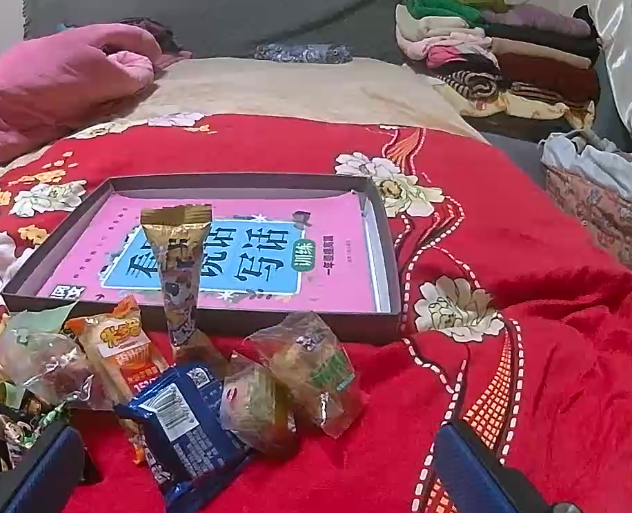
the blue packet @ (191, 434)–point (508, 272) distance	11.1 inches
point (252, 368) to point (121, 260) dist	8.1 inches
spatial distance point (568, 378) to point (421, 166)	15.6 inches
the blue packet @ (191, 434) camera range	7.6 inches
